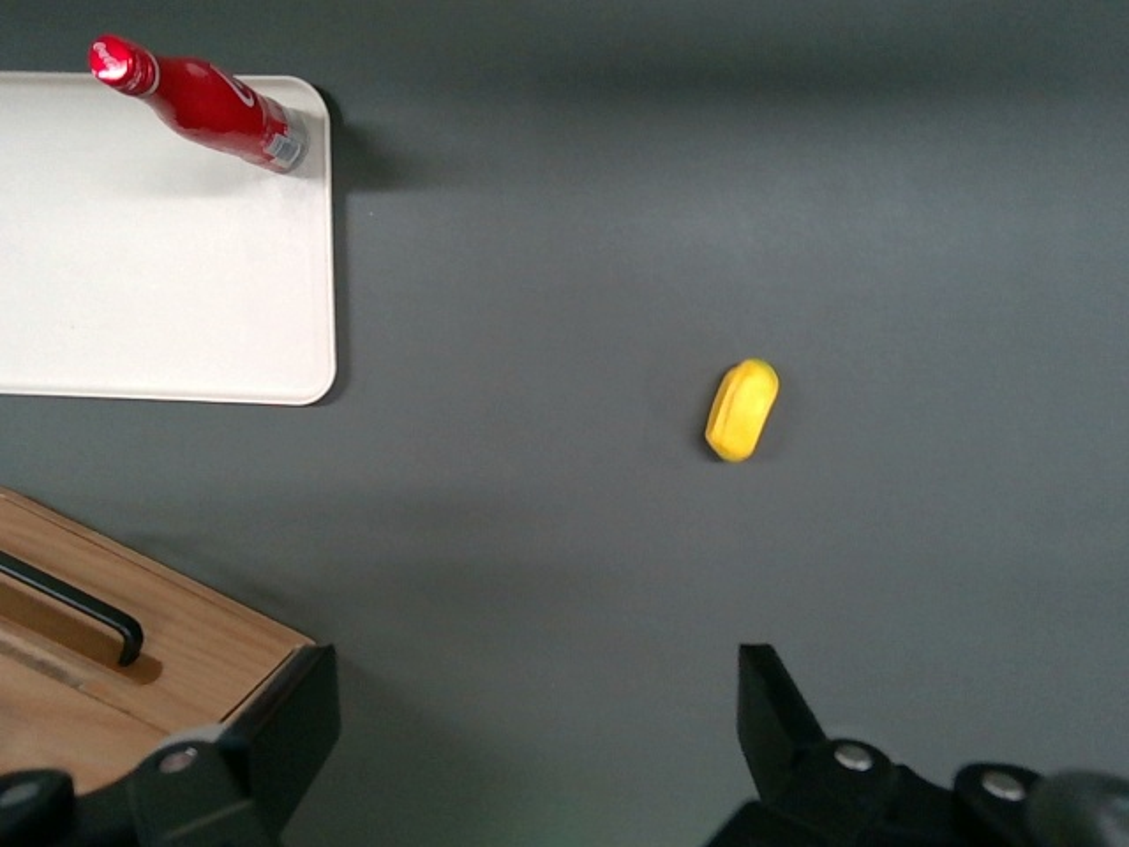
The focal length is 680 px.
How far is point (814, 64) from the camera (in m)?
0.525
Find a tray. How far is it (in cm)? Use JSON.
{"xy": [166, 265], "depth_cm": 57.8}
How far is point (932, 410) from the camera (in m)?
0.569
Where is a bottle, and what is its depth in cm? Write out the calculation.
Location: (201, 101)
Endpoints: (178, 133), (216, 67)
Size in pixels = sqrt((216 - 178)^2 + (133 - 67)^2) = 76 px
True size ≈ 4.9 cm
Depth = focal length * true size / size in pixels = 680 * 4.9 / 76 = 43.8 cm
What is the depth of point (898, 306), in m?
0.555
